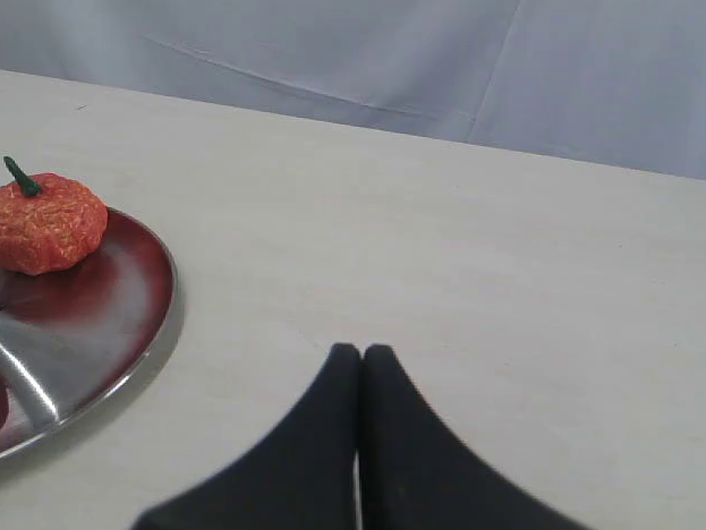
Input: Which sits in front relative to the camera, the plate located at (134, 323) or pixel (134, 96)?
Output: plate located at (134, 323)
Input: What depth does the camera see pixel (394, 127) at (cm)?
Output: 104
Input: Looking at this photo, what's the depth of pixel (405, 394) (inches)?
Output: 4
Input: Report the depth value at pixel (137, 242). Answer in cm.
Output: 41
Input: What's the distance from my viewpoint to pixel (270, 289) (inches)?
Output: 16
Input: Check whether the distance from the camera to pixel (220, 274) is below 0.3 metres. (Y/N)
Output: N
